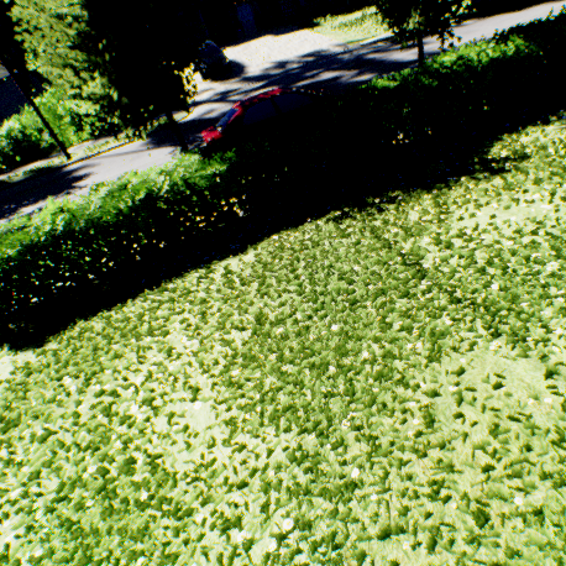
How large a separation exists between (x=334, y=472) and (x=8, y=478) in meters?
3.90

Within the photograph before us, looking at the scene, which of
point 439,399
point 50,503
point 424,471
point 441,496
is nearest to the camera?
point 441,496

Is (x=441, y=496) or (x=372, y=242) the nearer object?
(x=441, y=496)

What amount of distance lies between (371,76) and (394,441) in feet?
55.1

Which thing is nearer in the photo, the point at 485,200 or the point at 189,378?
the point at 189,378

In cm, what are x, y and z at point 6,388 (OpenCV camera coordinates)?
(-428, 165, 679)

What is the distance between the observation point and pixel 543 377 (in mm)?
3190

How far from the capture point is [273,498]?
11.0 ft

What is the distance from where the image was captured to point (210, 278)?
7257mm

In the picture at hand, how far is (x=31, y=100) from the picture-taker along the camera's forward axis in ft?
58.3

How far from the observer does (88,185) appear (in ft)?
50.7

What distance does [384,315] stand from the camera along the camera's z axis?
4.70m

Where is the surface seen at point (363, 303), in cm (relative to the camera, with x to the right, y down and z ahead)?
(108, 27, 510)

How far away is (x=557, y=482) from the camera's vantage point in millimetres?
2418

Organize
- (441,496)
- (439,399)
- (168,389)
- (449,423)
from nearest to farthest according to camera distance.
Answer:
(441,496) → (449,423) → (439,399) → (168,389)

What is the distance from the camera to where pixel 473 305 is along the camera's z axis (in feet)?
13.9

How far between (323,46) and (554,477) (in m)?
27.2

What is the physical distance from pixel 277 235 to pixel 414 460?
5461mm

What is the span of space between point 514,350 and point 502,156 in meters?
5.24

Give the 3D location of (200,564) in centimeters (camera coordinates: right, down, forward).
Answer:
(-61, 214, 315)

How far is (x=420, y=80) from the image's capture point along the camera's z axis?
804 centimetres

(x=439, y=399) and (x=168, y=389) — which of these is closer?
(x=439, y=399)

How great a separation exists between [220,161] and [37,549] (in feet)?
20.6
